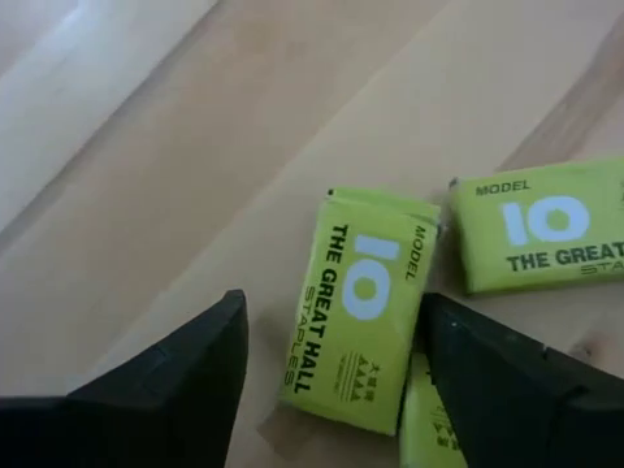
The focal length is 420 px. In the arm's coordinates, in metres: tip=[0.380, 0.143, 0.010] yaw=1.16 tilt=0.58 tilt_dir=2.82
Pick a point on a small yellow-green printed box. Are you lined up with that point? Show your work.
Small yellow-green printed box: at (375, 239)
Going straight down, the gripper lands at: (337, 311)
Error right in the image ≈ 0.009 m
Error up in the image ≈ 0.016 m
Image right, in the arm's axes = (cos(yaw), sin(yaw)) = (cos(1.16), sin(1.16)) = (0.399, 0.917)
Image up, in the arm's axes = (-sin(yaw), cos(yaw)) = (-0.917, 0.399)
Move = error right * image right + error up * image up = 0.009 * (0.399, 0.917) + 0.016 * (-0.917, 0.399) = (-0.011, 0.015) m
New position = tip + move = (0.380, 0.143) + (-0.011, 0.015) = (0.369, 0.158) m
Distance to move = sqrt((-0.011)^2 + 0.015^2) = 0.019 m
Lined up (within 0.02 m)? 0.019 < 0.02, so yes
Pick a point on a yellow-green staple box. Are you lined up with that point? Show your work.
Yellow-green staple box: at (576, 221)
Going straight down, the gripper lands at: (337, 311)
Error right in the image ≈ 0.058 m
Error up in the image ≈ 0.020 m
Image right, in the arm's axes = (cos(yaw), sin(yaw)) = (cos(1.16), sin(1.16)) = (0.399, 0.917)
Image up, in the arm's axes = (-sin(yaw), cos(yaw)) = (-0.917, 0.399)
Move = error right * image right + error up * image up = 0.058 * (0.399, 0.917) + 0.020 * (-0.917, 0.399) = (0.005, 0.061) m
New position = tip + move = (0.380, 0.143) + (0.005, 0.061) = (0.385, 0.204) m
Distance to move = sqrt(0.005^2 + 0.061^2) = 0.061 m
Lined up (within 0.02 m)? 0.061 >= 0.02, so no
